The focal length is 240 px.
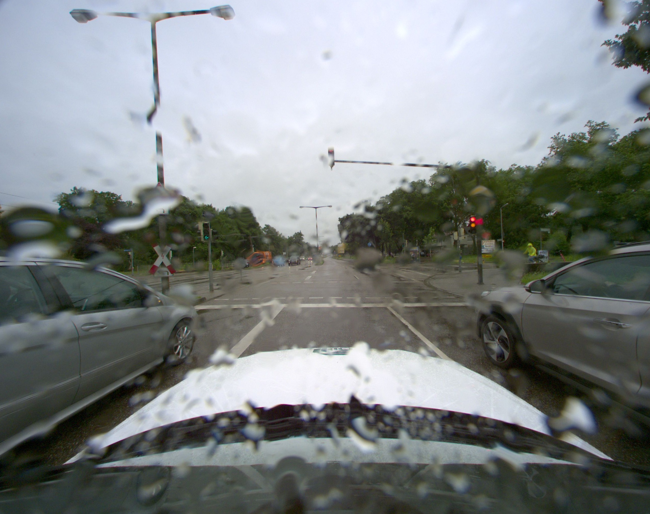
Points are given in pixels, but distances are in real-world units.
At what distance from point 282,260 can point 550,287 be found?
1841 inches

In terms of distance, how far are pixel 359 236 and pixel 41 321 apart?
4797cm

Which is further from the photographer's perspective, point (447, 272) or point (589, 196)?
point (589, 196)

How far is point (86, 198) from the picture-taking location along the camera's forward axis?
195ft

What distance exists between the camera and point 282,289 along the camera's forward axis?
1107cm

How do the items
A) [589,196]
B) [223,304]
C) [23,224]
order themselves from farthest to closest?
[23,224]
[589,196]
[223,304]

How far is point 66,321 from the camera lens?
2066 mm

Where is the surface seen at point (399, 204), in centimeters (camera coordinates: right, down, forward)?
(1339, -972, 4687)

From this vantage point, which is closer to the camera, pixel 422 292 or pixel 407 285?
pixel 422 292

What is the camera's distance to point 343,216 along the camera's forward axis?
67797 millimetres

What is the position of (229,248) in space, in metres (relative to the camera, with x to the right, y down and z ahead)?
(-29.92, -2.01, 72.88)

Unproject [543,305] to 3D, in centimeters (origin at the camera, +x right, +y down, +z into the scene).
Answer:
(227, 53, 258)

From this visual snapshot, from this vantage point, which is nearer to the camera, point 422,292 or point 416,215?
point 422,292

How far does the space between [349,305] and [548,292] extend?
5.19 meters

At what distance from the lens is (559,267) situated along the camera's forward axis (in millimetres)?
2639

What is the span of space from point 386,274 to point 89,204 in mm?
74558

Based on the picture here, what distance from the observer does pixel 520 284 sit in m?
2.74

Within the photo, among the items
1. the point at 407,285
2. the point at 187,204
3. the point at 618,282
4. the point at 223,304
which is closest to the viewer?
the point at 618,282

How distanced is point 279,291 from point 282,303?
2.82m

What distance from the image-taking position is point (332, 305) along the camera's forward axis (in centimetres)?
752

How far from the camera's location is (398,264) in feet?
109

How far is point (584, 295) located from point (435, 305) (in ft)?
17.4

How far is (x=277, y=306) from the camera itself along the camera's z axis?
733cm
